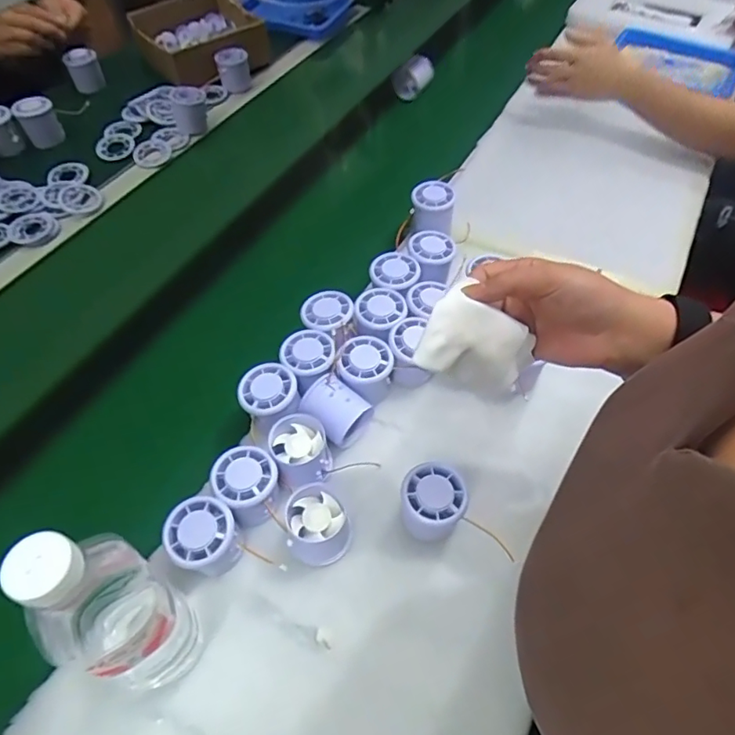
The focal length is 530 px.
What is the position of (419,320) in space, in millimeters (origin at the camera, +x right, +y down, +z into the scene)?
(54, -49, 553)

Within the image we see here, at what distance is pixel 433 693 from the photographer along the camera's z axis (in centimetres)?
42.4

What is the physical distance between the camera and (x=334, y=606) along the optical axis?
1.482 ft

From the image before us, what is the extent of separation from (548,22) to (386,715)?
1.575 meters

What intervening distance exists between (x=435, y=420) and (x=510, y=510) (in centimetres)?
11.9

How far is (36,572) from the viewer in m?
0.248

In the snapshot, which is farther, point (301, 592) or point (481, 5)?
point (481, 5)

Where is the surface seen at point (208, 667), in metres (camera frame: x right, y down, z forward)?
(-0.127, 0.239, 0.424)

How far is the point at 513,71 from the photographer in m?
1.272

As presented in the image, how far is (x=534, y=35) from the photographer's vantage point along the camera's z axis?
1328 millimetres

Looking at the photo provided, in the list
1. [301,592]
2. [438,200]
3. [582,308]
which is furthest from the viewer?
[438,200]

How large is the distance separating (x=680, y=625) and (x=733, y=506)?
0.125ft

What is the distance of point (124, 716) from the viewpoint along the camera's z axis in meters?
0.403

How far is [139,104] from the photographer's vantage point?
0.887 metres

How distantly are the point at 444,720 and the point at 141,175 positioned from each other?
0.805 metres

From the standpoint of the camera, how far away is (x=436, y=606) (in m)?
0.453

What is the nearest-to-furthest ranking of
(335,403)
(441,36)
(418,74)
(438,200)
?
(335,403)
(438,200)
(418,74)
(441,36)

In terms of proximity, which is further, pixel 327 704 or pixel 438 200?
pixel 438 200

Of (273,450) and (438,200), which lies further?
(438,200)

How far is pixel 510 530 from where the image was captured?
0.476 metres

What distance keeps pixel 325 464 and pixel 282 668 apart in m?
0.170

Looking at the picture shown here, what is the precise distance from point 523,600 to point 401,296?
39.0 cm

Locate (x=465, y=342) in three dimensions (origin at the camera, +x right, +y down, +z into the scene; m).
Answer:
(0.060, -0.015, 0.324)
